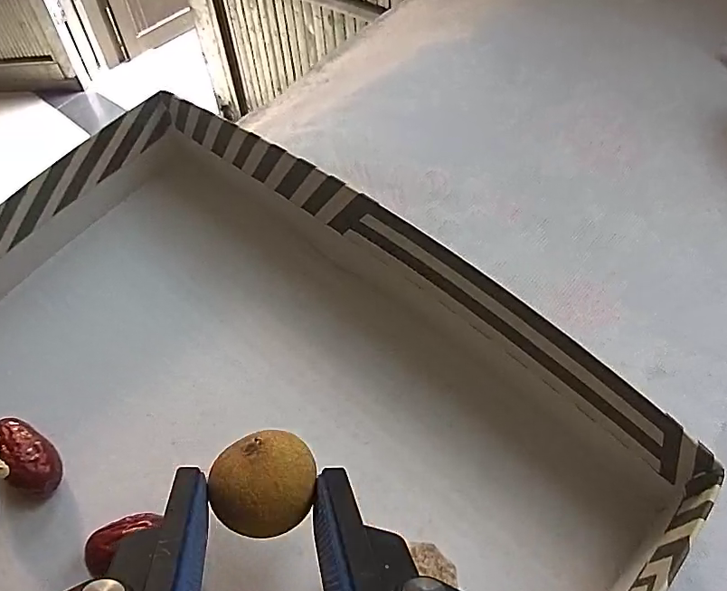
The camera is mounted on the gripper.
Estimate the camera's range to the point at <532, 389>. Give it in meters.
0.151 meters.
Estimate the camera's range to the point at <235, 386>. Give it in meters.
0.163 meters.
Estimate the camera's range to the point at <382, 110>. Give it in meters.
0.241 meters.
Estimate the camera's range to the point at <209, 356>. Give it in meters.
0.169 meters.
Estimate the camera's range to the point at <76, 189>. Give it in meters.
0.187 meters.
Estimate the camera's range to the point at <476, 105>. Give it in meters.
0.244 meters.
